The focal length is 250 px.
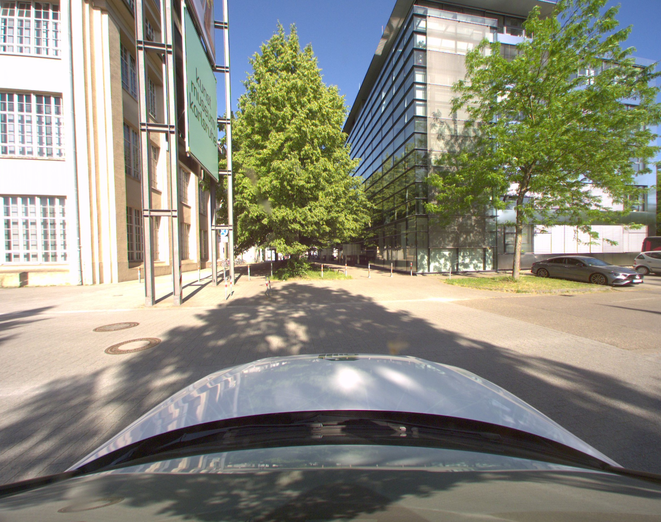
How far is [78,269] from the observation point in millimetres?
12800

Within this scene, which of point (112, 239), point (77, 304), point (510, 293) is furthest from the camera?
point (112, 239)

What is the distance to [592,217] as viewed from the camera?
42.9 ft

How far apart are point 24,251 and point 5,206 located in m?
2.45

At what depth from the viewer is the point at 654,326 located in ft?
18.4

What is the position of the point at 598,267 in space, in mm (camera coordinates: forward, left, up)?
(12561, -13353, -399)

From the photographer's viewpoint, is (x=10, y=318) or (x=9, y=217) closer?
(x=10, y=318)

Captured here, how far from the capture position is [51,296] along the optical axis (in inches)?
389

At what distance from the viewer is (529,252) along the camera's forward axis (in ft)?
61.8

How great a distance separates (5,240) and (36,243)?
3.56ft

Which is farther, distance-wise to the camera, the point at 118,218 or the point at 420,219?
the point at 420,219

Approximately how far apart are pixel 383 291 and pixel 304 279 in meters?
5.64

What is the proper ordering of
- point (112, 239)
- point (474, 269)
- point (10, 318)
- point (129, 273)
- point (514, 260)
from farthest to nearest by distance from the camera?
point (474, 269), point (129, 273), point (112, 239), point (514, 260), point (10, 318)

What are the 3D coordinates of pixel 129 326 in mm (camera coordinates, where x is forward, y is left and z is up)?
(5631, 4690, -1500)

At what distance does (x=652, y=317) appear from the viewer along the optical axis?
6.46 meters

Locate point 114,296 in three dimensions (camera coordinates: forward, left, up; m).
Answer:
(9.94, 8.88, -1.46)

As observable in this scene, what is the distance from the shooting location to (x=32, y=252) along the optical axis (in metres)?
13.0

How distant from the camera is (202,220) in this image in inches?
1188

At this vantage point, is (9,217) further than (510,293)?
Yes

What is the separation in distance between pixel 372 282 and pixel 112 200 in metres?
15.1

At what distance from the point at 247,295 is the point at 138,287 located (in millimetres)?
6674

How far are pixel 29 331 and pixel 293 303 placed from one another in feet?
20.1

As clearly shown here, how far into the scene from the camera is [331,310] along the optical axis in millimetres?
7568
